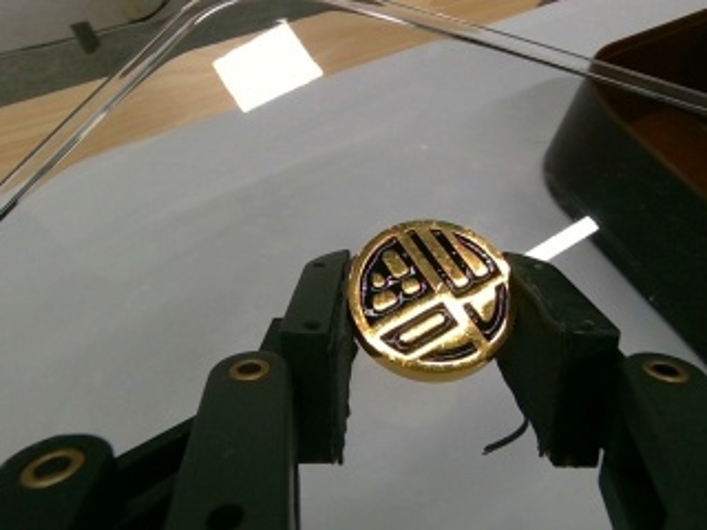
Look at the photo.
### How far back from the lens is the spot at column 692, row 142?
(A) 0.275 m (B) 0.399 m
A

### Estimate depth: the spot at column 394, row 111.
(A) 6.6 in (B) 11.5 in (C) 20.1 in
B

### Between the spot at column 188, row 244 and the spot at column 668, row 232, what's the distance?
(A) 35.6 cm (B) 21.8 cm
B

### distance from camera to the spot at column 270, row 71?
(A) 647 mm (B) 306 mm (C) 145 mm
B

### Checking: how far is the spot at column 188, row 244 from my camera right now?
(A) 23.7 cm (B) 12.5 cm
A

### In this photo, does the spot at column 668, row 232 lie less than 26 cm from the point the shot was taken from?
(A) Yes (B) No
A

